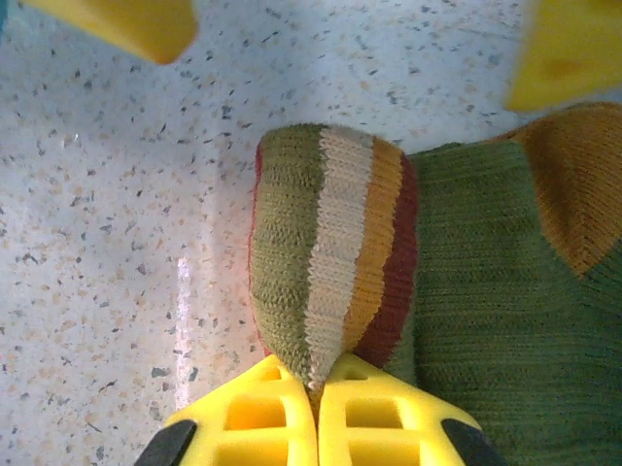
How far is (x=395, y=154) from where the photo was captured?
3.46 inches

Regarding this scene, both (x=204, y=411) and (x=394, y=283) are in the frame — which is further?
(x=394, y=283)

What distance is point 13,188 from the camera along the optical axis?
129mm

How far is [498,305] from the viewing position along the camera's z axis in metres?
0.100

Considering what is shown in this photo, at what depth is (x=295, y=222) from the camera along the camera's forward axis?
0.080m

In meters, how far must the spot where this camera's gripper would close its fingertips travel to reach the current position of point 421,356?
0.028

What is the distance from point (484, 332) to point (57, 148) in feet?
0.488

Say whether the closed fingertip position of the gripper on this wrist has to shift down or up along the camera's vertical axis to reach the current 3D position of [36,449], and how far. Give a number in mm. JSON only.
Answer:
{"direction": "down", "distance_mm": 27}

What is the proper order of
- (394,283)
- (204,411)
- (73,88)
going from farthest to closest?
(73,88)
(394,283)
(204,411)

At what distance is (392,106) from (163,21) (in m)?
0.075

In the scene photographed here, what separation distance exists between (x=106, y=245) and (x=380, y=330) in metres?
0.092

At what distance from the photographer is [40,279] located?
12.1 cm

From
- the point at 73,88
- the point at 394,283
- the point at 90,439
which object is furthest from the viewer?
the point at 73,88

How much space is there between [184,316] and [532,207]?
4.14 inches

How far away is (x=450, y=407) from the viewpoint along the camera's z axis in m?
0.066

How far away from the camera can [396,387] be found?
0.242 ft

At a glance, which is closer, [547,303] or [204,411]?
[204,411]

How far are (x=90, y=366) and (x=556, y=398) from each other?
0.131 m

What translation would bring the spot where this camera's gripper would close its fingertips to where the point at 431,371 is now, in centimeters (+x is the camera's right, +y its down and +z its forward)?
(3.0, 0.1, 0.6)

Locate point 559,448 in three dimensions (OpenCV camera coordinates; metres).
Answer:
(0.062, 0.053, 0.095)

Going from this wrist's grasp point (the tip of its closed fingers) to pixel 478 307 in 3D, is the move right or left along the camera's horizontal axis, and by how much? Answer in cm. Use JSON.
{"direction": "right", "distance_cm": 4.3}

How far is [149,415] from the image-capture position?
11.0 cm

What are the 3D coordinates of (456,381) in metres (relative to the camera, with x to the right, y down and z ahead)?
(0.037, 0.037, 0.098)

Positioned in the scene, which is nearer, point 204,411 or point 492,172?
point 204,411

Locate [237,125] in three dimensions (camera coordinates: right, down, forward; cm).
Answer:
(-2.5, -3.8, 12.9)

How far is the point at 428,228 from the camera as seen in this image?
0.348ft

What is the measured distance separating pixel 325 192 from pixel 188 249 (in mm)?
60
